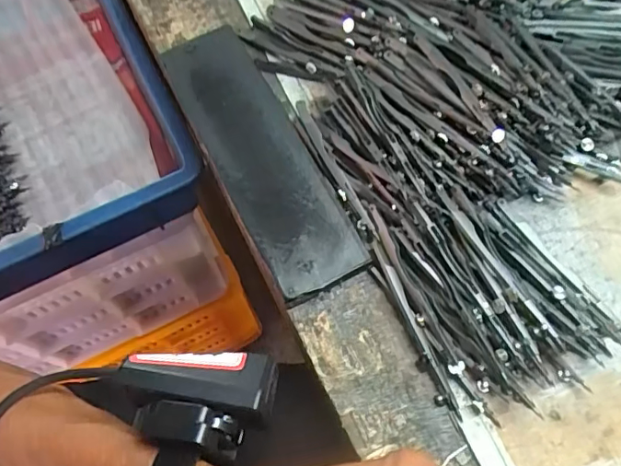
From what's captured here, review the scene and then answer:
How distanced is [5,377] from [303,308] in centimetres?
16.5

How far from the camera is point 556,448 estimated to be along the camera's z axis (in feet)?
0.913

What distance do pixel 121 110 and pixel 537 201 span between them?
377 mm

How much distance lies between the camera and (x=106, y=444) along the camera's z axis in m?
0.233

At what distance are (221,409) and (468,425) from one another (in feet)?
0.461

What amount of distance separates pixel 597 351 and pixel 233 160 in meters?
0.240

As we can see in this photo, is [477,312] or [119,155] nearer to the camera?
[477,312]

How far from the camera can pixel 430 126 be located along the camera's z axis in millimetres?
320

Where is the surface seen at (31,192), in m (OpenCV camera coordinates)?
(-0.252, -0.036, 0.455)

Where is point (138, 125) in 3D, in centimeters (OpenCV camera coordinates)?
(-16.3, -10.2, 48.2)

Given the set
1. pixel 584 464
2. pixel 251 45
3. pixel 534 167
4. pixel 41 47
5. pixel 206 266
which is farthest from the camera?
pixel 206 266

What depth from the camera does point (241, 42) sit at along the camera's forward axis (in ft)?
1.271

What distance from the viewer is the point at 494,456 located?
0.908 feet

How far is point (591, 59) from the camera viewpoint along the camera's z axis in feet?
1.147

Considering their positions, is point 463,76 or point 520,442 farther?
point 463,76

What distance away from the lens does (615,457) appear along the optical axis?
27.7cm

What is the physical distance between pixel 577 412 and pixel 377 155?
180mm

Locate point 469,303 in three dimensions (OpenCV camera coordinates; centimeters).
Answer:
(8.9, 4.0, 29.6)

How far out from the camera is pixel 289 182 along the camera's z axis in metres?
0.331

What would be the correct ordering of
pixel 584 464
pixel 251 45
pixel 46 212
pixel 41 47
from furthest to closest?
pixel 41 47 → pixel 46 212 → pixel 251 45 → pixel 584 464

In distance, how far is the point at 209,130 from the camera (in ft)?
1.114

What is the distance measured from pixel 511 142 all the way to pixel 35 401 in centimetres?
29.6

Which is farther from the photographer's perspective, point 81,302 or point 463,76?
point 81,302
